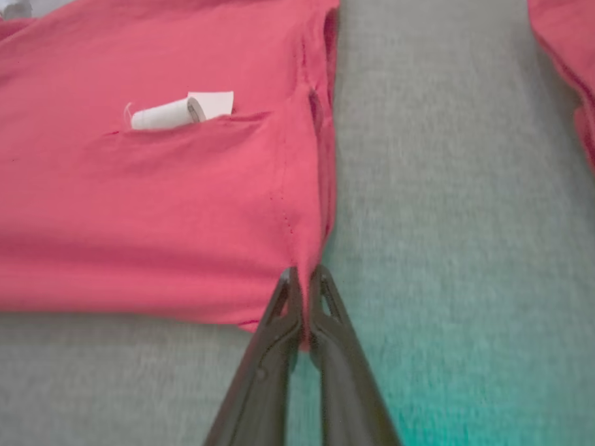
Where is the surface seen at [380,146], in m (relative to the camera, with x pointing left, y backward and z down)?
(-0.034, -0.136, -0.031)

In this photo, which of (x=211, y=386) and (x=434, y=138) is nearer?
(x=211, y=386)

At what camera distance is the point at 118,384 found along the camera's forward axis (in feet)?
0.33

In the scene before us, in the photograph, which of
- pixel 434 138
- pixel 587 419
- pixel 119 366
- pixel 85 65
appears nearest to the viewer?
pixel 587 419

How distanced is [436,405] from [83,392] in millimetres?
113

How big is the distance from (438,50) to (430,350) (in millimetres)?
147

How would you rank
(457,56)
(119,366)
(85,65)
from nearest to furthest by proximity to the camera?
(119,366) → (457,56) → (85,65)

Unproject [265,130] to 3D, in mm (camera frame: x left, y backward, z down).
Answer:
(13, -138, -38)

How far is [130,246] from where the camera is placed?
11.6 centimetres

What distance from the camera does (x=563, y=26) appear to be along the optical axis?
12.7cm

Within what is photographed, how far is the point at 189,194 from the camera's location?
0.415 feet

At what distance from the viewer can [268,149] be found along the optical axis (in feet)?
0.43

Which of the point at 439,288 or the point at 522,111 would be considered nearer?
the point at 439,288

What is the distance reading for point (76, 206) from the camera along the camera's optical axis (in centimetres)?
12.9

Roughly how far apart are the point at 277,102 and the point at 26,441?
0.16 metres

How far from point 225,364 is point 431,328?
0.217 feet

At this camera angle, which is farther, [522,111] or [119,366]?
[522,111]

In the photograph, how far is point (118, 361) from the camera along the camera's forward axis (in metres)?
0.10

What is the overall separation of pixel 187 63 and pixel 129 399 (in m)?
0.16

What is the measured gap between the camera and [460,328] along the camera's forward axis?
0.314ft

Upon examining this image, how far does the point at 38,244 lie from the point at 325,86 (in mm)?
135

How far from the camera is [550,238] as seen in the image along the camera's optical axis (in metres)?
0.11

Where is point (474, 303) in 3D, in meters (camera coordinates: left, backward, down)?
(-0.056, -0.099, 0.025)
